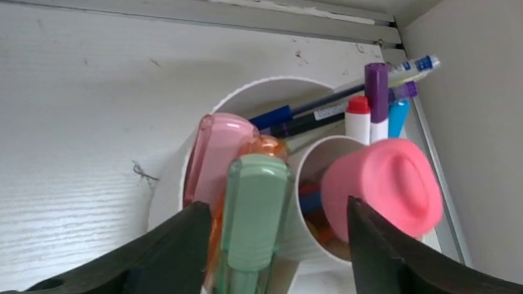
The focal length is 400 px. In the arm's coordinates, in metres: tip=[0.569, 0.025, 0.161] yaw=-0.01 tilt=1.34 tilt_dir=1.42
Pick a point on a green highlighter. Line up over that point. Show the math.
Green highlighter: pixel (253, 225)
Where the gripper would land: (270, 212)
Offset right in the image ≈ -0.004 m
Offset up in the image ≈ -0.005 m
Image right, in the arm's axes = (cos(yaw), sin(yaw)) = (cos(-0.01), sin(-0.01)) = (1.000, -0.010)
Image up, in the arm's axes = (-sin(yaw), cos(yaw)) = (0.010, 1.000)
Move = offset right × image right + offset up × image up = -0.004 × (1.000, -0.010) + (-0.005) × (0.010, 1.000) = (-0.004, -0.005) m
Goal = tip + move = (0.569, 0.025) + (-0.004, -0.005) = (0.565, 0.020) m
Length of the move = √((-0.004)² + (-0.005)²) = 0.006 m
Lined up before moving (within 0.02 m)? 0.006 < 0.02, so yes
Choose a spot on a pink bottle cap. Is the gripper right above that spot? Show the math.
Pink bottle cap: pixel (385, 187)
Where the gripper would land: (270, 212)
Offset right in the image ≈ 0.035 m
Offset up in the image ≈ 0.006 m
Image right, in the arm's axes = (cos(yaw), sin(yaw)) = (cos(-0.01), sin(-0.01)) = (1.000, -0.010)
Image up, in the arm's axes = (-sin(yaw), cos(yaw)) = (0.010, 1.000)
Move = offset right × image right + offset up × image up = 0.035 × (1.000, -0.010) + 0.006 × (0.010, 1.000) = (0.035, 0.006) m
Goal = tip + move = (0.569, 0.025) + (0.035, 0.006) = (0.604, 0.031) m
Length of the move = √(0.035² + 0.006²) = 0.036 m
Lined up (within 0.02 m)? 0.036 ≥ 0.02, so no
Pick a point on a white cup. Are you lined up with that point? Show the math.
White cup: pixel (261, 83)
Where the gripper would land: (270, 212)
Offset right in the image ≈ 0.006 m (measured parallel to the ground, though from here the point appears left of the landing spot)
Offset up in the image ≈ 0.076 m
Image right, in the arm's axes = (cos(yaw), sin(yaw)) = (cos(-0.01), sin(-0.01)) = (1.000, -0.010)
Image up, in the arm's axes = (-sin(yaw), cos(yaw)) = (0.010, 1.000)
Move = offset right × image right + offset up × image up = 0.006 × (1.000, -0.010) + 0.076 × (0.010, 1.000) = (0.007, 0.076) m
Goal = tip + move = (0.569, 0.025) + (0.007, 0.076) = (0.576, 0.101) m
Length of the move = √(0.007² + 0.076²) = 0.076 m
Lined up (within 0.02 m)? 0.076 ≥ 0.02, so no
